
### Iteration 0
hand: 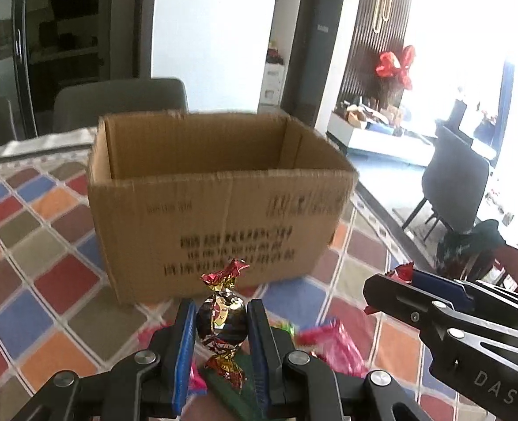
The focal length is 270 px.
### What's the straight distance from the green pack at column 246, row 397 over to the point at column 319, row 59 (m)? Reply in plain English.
The 3D distance between the green pack at column 246, row 397 and the point at column 319, row 59 comes to 3.286 m.

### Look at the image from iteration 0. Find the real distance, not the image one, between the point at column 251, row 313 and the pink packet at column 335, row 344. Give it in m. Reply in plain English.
The direct distance between the point at column 251, row 313 and the pink packet at column 335, row 344 works out to 0.185 m.


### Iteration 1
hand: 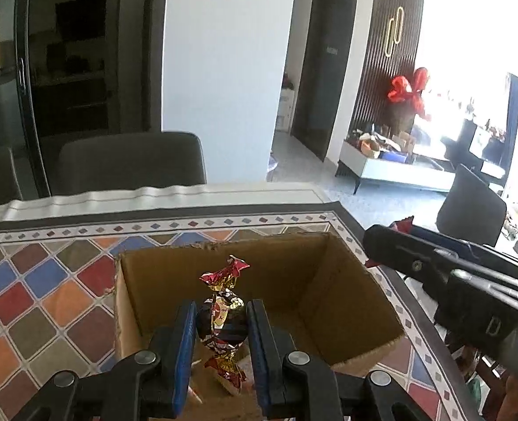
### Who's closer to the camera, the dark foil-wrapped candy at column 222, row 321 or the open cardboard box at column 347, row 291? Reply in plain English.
Of the dark foil-wrapped candy at column 222, row 321 and the open cardboard box at column 347, row 291, the camera is closer to the dark foil-wrapped candy.

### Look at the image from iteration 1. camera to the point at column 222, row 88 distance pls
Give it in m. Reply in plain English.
Looking through the camera, the point at column 222, row 88 is about 1.219 m away.

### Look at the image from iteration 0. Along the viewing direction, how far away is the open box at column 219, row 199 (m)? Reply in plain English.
From the lens, the open box at column 219, row 199 is about 0.195 m away.

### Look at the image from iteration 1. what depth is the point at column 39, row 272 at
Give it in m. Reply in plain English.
Looking through the camera, the point at column 39, row 272 is about 0.332 m away.

